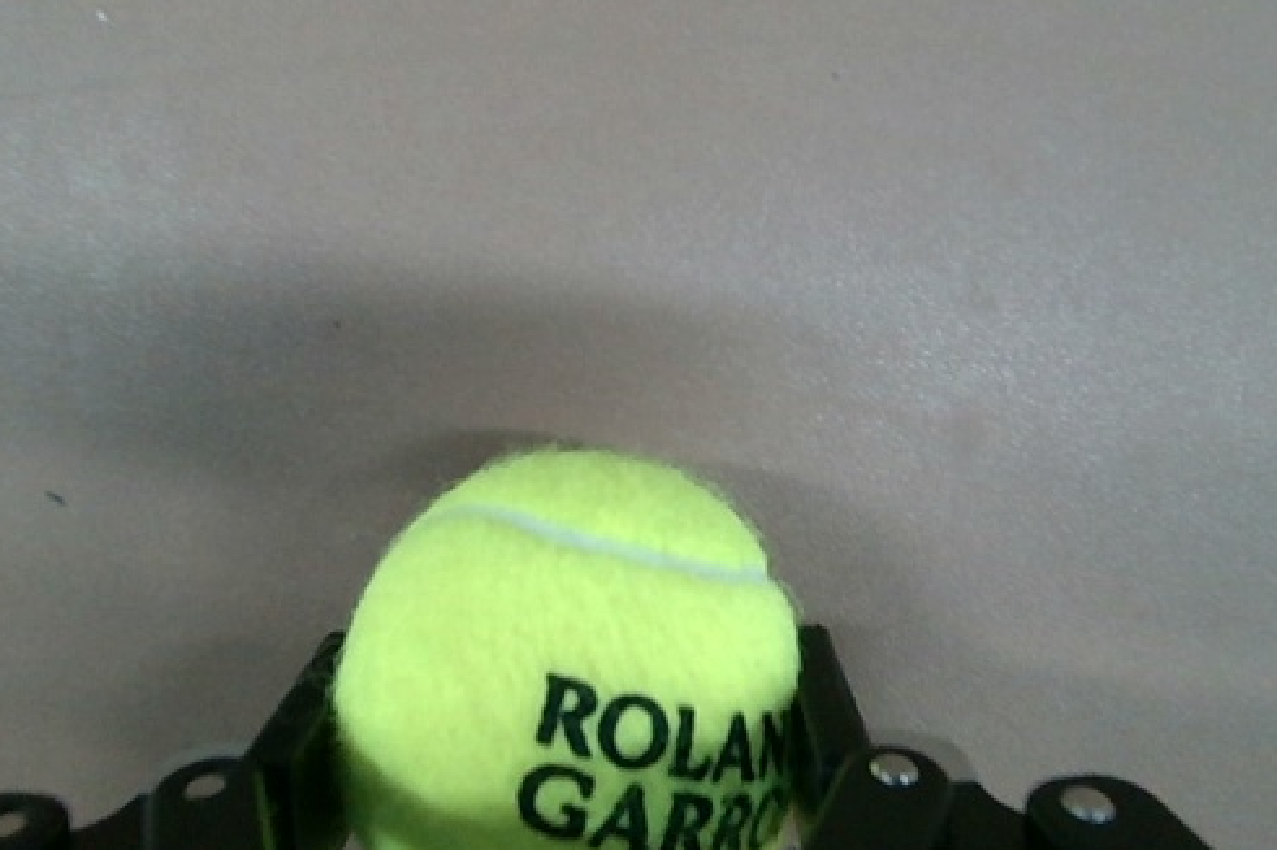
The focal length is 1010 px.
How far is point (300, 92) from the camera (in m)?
0.181
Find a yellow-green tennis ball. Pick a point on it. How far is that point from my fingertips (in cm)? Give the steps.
Where the fingertips would meet: pixel (577, 674), depth ≈ 16.4 cm
Yellow-green tennis ball: pixel (570, 666), depth ≈ 11.8 cm
Forward = object depth − fingertip depth = 11.8 − 16.4 = -4.6 cm
Right of the fingertips ≈ 0.2 cm
Down from the fingertips ≈ -1.7 cm
Total distance = √(forward² + right² + down²) = √((-4.6)² + 0.2² + (-1.7)²) = 4.9 cm
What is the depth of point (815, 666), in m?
0.141
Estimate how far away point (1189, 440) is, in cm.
17.2
